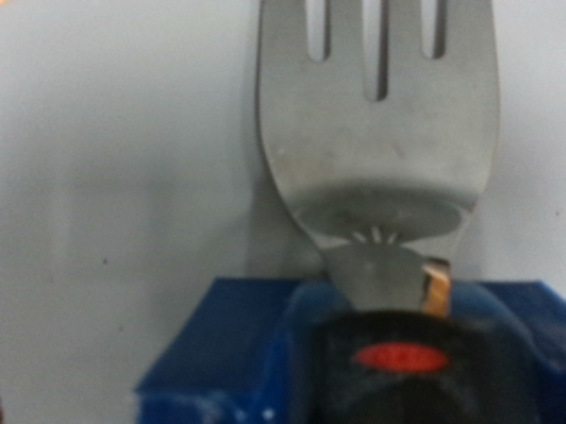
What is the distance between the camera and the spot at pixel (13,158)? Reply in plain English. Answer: The camera is separated from the spot at pixel (13,158) by 10.1 cm.
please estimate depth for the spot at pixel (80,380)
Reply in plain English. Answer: Looking through the camera, the spot at pixel (80,380) is about 9.3 cm away.
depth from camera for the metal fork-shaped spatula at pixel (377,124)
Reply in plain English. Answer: The image puts the metal fork-shaped spatula at pixel (377,124) at a depth of 8.8 cm.
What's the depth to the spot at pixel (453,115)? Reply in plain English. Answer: The z-distance from the camera to the spot at pixel (453,115) is 8.9 cm.
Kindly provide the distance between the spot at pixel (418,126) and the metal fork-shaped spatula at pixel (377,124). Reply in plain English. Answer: The spot at pixel (418,126) and the metal fork-shaped spatula at pixel (377,124) sit about 0.7 cm from each other.
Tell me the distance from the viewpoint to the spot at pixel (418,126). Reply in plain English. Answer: From where the picture was taken, the spot at pixel (418,126) is about 8.8 cm away.
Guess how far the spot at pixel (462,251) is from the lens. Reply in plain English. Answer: The depth of the spot at pixel (462,251) is 9.4 cm.
